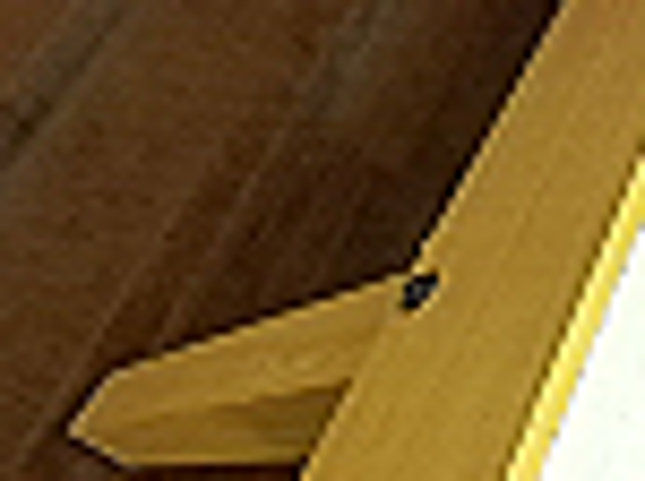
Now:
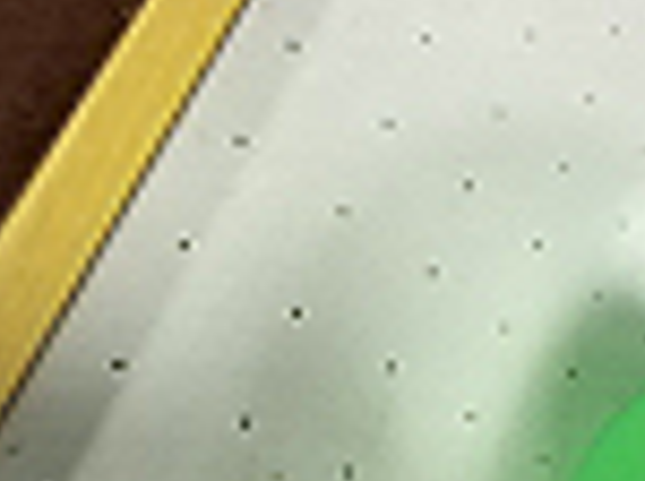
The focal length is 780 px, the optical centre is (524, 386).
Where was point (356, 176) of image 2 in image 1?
out of view
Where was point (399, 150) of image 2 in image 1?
out of view
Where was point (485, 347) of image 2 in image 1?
out of view
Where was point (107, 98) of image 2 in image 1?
out of view
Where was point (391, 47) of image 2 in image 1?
out of view
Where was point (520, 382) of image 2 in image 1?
out of view
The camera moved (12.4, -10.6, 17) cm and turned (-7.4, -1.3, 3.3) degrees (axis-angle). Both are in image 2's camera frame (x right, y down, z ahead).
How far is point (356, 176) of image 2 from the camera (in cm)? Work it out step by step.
Same point in image 1: out of view, so can't triangulate
Depth ≈ 17.1 cm
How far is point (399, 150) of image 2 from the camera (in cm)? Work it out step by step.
Same point in image 1: out of view, so can't triangulate
Depth ≈ 17.9 cm
